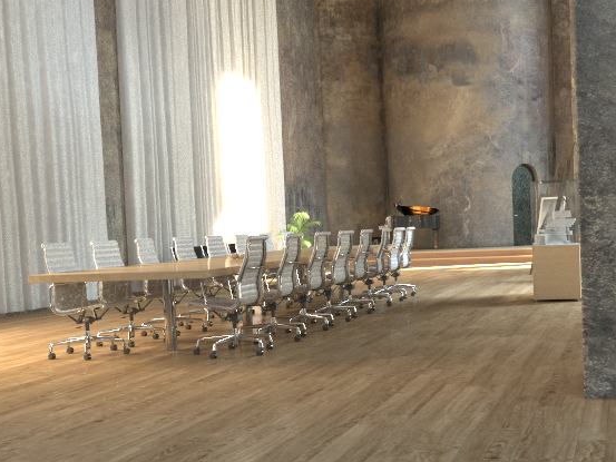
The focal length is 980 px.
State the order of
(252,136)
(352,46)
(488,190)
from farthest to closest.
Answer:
(352,46) > (488,190) > (252,136)

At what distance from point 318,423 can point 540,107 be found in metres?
23.5

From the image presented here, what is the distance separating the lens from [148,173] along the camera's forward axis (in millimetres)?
17816

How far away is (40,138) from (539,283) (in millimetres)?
7525

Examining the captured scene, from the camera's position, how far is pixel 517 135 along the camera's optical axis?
88.4 ft

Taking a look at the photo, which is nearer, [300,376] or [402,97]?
[300,376]

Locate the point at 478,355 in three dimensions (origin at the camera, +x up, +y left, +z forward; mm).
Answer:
(-988, -1349, 7635)

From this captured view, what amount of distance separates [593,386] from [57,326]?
26.4ft

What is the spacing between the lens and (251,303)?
871 cm

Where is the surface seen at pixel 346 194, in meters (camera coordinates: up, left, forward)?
(1.06, -1.15, 28.55)

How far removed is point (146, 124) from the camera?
17.8 metres

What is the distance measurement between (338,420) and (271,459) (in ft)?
2.94

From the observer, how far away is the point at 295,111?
26125 mm

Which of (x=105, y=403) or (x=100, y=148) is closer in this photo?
(x=105, y=403)

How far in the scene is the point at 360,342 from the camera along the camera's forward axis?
8937 mm

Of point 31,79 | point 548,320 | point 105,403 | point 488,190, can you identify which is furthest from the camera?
point 488,190

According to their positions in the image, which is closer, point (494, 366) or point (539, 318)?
point (494, 366)

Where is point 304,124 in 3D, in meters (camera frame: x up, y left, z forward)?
(2.87, 0.06, 26.78)

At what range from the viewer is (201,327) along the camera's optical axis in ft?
36.3

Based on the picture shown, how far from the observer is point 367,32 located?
29.0 metres

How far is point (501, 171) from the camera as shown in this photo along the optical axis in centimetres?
2683

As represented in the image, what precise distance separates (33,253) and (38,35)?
125 inches

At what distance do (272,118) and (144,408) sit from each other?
18.2 meters
